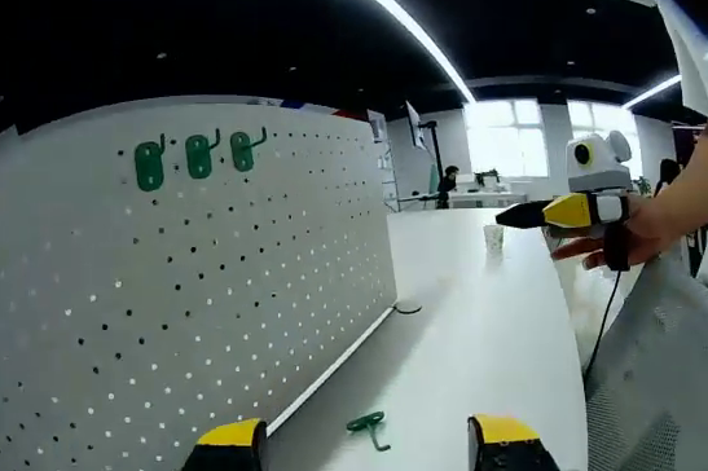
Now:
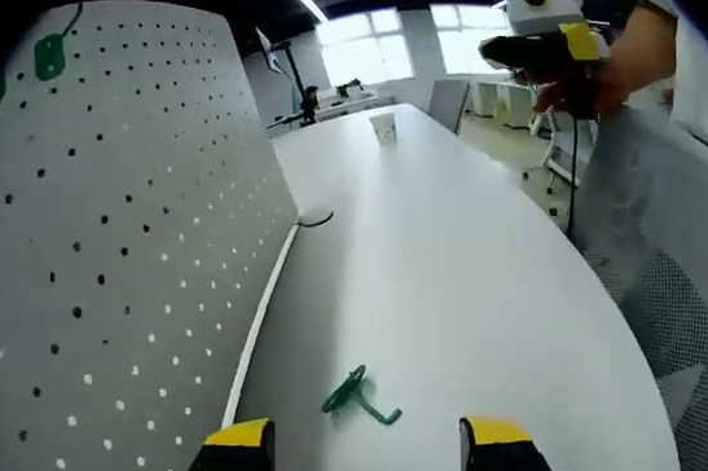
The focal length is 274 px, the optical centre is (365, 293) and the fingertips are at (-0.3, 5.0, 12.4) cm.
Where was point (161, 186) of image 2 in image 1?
[285, 247]
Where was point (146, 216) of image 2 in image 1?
[264, 266]
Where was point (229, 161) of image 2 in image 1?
[349, 236]
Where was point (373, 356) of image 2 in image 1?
[394, 412]
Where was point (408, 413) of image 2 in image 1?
[398, 450]
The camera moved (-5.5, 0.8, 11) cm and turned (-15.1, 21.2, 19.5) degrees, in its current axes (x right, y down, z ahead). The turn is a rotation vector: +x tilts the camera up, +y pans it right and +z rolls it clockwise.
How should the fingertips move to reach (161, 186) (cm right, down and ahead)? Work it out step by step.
In image 1: (285, 247)
Lens distortion: too large to triangulate
Depth ≈ 14.9 cm
Right of the camera ≈ -15.0 cm
Down from the camera ≈ -7.9 cm
From the fingertips = (right, down, depth) - fingertips = (-15.0, -7.9, 14.9) - (-0.3, 5.0, 12.4) = (-14.7, -12.9, 2.5) cm
Would the fingertips close on that exact spot? no
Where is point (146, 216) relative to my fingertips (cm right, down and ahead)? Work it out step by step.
In image 1: (264, 266)
Lens distortion: too large to triangulate
Depth ≈ 13.7 cm
Right of the camera ≈ -14.9 cm
Down from the camera ≈ -5.3 cm
From the fingertips = (right, down, depth) - fingertips = (-14.9, -5.3, 13.7) - (-0.3, 5.0, 12.4) = (-14.6, -10.3, 1.3) cm
Would the fingertips close on that exact spot? no
